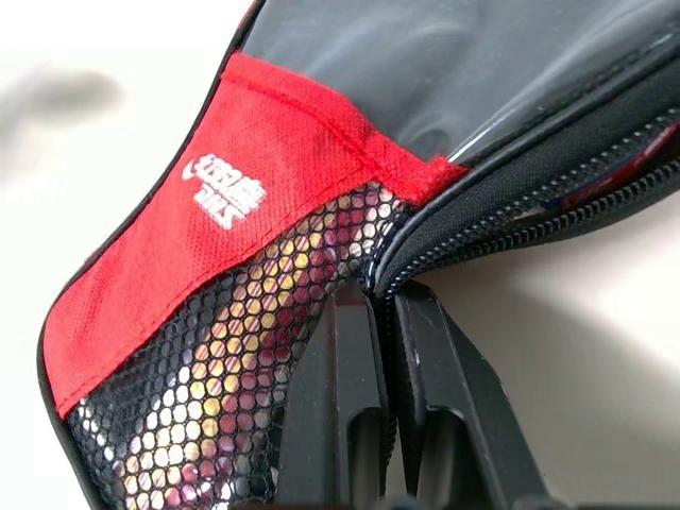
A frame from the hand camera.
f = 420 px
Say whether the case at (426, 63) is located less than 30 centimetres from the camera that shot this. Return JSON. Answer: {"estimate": true}
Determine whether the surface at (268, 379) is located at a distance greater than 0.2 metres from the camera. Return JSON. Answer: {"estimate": false}
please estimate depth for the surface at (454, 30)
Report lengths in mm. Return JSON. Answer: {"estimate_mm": 108}
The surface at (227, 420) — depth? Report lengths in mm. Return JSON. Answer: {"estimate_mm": 95}
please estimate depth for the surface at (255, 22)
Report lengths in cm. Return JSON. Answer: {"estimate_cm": 14.7}
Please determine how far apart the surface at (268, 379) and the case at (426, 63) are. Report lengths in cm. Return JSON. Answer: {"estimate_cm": 8.8}
